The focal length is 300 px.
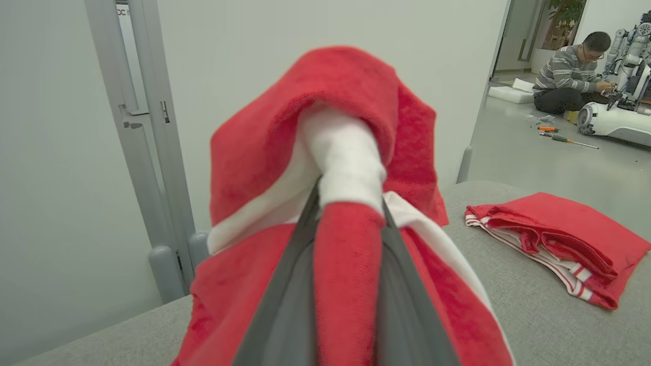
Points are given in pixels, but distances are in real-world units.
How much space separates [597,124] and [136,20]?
11.216 ft

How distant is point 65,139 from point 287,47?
36.8 centimetres

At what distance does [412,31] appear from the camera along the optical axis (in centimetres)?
67.8

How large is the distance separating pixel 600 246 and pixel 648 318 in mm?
98

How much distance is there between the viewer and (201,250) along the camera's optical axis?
60.3 cm

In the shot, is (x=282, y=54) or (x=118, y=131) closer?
(x=118, y=131)

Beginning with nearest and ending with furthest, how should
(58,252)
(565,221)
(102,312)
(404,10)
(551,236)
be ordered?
(551,236) → (565,221) → (58,252) → (102,312) → (404,10)

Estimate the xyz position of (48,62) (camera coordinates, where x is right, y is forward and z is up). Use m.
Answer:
(-0.355, 0.362, 0.154)

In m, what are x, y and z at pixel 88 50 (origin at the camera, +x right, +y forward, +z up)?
(-0.317, 0.380, 0.176)

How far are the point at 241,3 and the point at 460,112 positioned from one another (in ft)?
2.46

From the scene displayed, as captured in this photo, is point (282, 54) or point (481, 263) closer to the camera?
point (481, 263)

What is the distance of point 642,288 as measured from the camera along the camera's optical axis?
348mm

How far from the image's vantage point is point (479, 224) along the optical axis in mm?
453

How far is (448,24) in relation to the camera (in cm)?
73.6

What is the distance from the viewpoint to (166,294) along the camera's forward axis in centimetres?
59.3

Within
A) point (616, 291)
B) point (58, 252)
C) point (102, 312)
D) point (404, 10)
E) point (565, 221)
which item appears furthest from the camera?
point (404, 10)

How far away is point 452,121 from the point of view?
0.93 meters

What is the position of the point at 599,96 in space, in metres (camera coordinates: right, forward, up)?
(2.681, 2.651, 0.845)

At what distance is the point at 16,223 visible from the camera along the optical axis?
414 mm

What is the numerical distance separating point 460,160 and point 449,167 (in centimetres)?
6.4

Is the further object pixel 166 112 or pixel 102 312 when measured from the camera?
pixel 102 312

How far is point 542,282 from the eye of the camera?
1.143 feet

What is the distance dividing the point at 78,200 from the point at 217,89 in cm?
27.1
